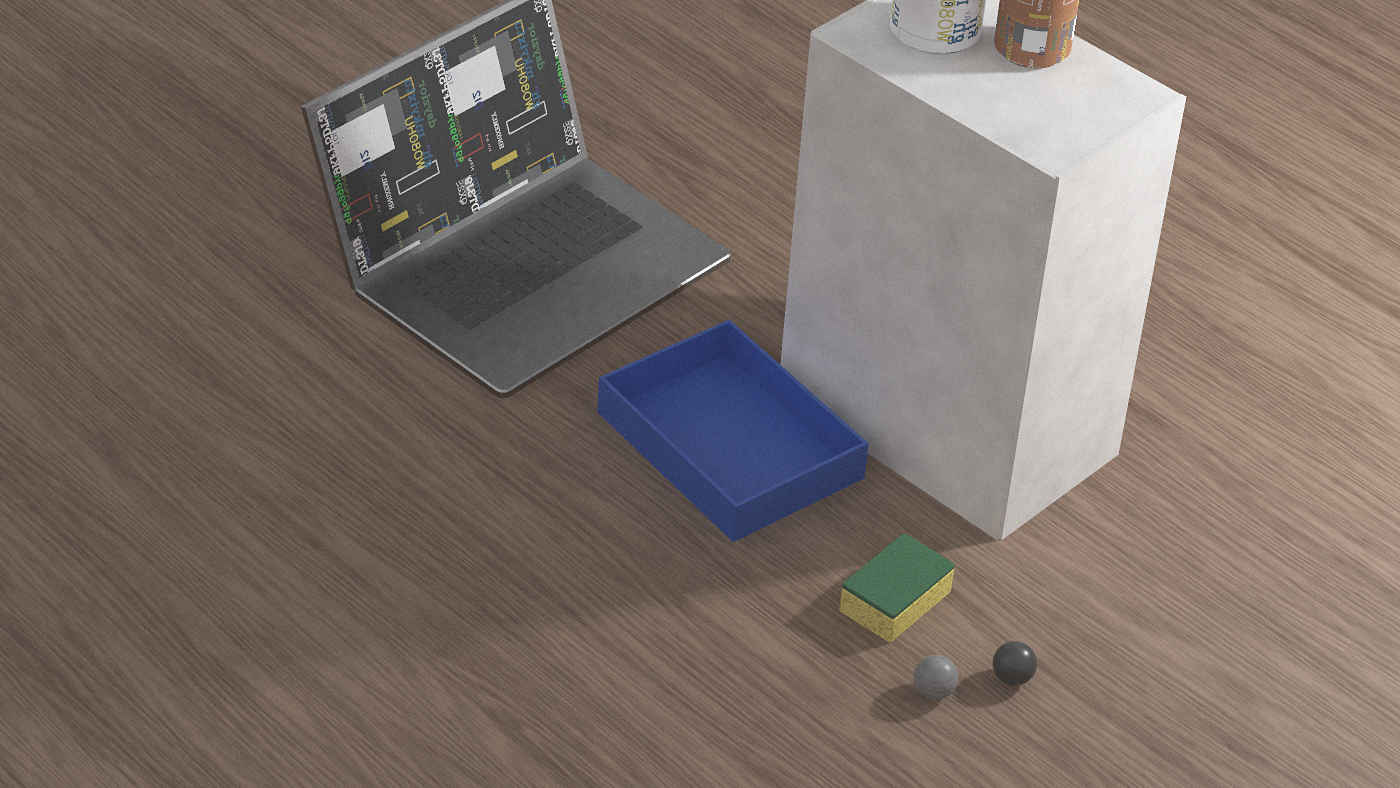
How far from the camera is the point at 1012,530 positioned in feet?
10.468

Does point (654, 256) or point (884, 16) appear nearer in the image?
point (884, 16)

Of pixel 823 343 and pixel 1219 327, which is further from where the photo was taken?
pixel 1219 327

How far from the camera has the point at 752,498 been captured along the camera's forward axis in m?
3.139

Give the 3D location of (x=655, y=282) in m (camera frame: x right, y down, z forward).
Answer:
(-0.049, -0.122, 3.444)

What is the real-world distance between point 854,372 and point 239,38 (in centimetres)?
98.0

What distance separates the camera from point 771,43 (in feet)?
12.523

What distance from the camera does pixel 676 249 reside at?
3.489 metres

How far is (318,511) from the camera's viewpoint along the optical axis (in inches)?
124.51

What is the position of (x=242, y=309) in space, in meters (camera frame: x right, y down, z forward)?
(-0.493, -0.091, 3.391)

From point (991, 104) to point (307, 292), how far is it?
2.795ft

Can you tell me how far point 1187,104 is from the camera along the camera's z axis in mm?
3767

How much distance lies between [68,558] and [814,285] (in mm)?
794

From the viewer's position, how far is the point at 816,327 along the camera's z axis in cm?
323.5

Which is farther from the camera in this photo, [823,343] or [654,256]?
[654,256]

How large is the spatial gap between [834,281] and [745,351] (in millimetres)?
191

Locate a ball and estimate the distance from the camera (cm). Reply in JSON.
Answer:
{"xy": [1014, 663], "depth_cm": 300.3}

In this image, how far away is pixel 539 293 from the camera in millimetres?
3419
